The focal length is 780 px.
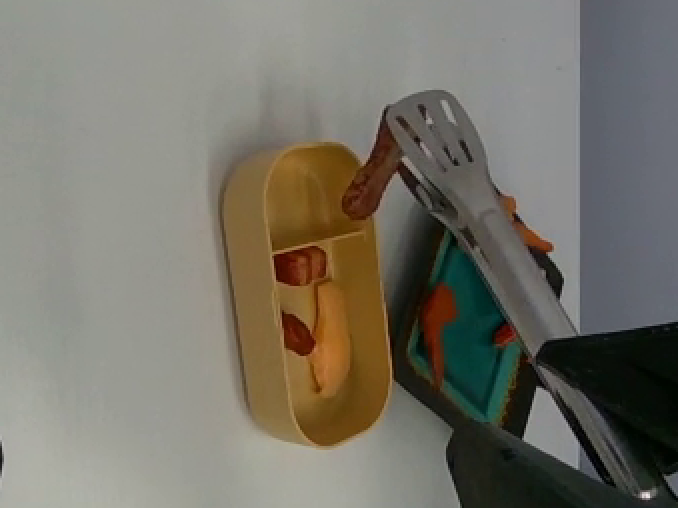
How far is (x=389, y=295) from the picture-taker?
60.0 cm

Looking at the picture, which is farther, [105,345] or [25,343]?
[105,345]

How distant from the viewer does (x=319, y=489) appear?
1.752 feet

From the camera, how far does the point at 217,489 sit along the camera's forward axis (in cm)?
46.2

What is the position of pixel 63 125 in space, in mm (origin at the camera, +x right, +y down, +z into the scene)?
(-142, -67, 395)

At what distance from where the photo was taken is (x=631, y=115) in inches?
36.22

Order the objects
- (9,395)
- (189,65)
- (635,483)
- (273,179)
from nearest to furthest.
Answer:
(9,395) → (635,483) → (189,65) → (273,179)

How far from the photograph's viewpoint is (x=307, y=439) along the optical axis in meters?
0.466

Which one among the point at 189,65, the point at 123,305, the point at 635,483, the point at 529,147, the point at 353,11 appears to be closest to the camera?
the point at 635,483

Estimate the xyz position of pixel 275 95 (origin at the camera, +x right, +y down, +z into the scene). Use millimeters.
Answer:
(-42, -102, 515)

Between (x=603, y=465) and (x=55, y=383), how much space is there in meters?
0.281

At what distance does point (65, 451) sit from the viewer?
0.385 meters

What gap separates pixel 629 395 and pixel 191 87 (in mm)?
288

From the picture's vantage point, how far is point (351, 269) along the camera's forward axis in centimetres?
53.7

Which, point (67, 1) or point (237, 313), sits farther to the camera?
point (237, 313)

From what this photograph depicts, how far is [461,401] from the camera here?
650mm

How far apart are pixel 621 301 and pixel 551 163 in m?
0.206

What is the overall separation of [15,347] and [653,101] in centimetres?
76.0

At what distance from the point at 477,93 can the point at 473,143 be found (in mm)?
260

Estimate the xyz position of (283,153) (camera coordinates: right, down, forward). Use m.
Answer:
(-0.033, -0.058, 0.462)

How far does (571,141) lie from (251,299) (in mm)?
500

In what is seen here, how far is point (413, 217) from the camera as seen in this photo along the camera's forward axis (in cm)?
62.8

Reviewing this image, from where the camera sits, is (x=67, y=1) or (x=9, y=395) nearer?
(x=9, y=395)
